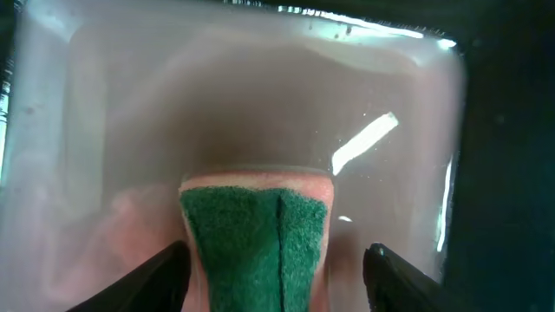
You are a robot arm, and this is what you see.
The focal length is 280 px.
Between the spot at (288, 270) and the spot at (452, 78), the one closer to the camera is the spot at (288, 270).
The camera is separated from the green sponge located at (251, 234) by 7.6cm.
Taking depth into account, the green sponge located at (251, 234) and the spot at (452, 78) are 9.5cm apart.
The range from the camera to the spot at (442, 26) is 10.2cm.
